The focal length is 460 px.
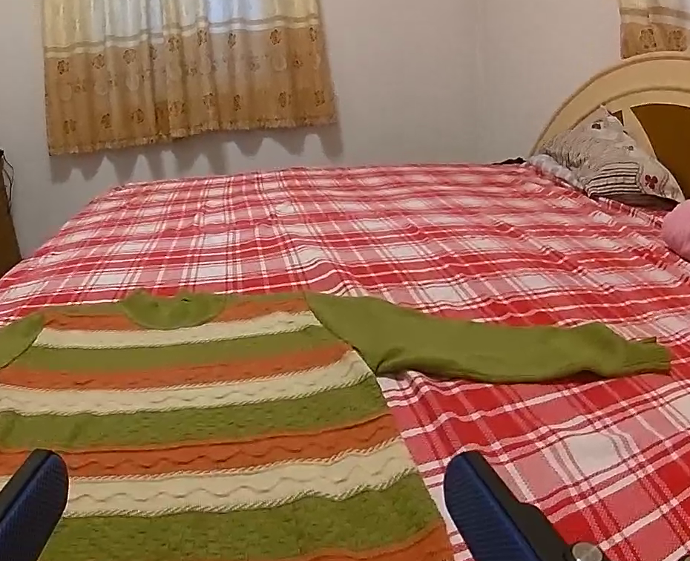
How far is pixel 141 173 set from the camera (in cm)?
218.1

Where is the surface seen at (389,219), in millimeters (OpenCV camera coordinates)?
(97, -129, 959)

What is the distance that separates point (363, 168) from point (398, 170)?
0.122 metres

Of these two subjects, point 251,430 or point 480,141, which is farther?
point 480,141

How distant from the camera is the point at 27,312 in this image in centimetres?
53.0

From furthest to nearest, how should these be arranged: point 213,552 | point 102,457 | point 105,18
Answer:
point 105,18, point 102,457, point 213,552

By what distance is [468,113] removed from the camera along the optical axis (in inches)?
95.70

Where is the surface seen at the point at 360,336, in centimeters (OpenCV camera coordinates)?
(1.8, 6.0, 49.5)

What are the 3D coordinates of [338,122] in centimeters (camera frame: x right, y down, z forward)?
(-0.9, -83.0, 231.7)

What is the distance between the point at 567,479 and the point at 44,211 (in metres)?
2.608

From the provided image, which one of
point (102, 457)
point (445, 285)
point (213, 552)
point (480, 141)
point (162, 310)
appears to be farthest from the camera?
point (480, 141)

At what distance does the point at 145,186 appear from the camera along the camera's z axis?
1406mm

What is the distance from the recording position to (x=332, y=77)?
2.225 metres

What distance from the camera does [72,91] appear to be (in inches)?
73.91

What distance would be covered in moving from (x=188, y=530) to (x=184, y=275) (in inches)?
18.41

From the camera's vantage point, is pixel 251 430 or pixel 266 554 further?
pixel 251 430

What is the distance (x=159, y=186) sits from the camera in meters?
1.371

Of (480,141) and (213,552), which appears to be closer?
(213,552)

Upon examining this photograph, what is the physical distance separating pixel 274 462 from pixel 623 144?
1561 millimetres

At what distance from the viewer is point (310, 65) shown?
2135mm

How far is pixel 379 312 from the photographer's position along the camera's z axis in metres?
0.555

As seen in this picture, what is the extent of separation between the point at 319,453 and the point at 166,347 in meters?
0.233

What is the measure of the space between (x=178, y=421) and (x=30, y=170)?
93.02 inches
